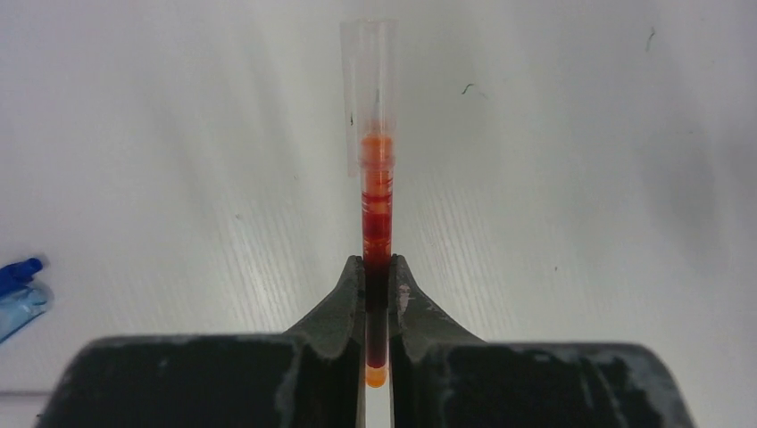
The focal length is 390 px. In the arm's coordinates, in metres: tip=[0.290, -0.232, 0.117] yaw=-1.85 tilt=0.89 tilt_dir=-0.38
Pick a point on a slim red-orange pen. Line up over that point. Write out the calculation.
Slim red-orange pen: at (378, 205)
Going straight down, the gripper lands at: (362, 243)
Offset right in the picture ≈ -0.003 m
Offset up in the picture ≈ 0.021 m
Picture right, in the arm's axes = (cos(yaw), sin(yaw)) = (cos(-1.85), sin(-1.85)) = (-0.276, -0.961)
Picture up, in the arm's axes = (-sin(yaw), cos(yaw)) = (0.961, -0.276)
Move = offset right × picture right + offset up × picture up = -0.003 × (-0.276, -0.961) + 0.021 × (0.961, -0.276) = (0.021, -0.003) m
Target = tip + move = (0.290, -0.232) + (0.021, -0.003) = (0.311, -0.235) m
Distance to move = √(0.021² + (-0.003)²) = 0.021 m
Already lined up (within 0.02 m)? 0.021 ≥ 0.02, so no
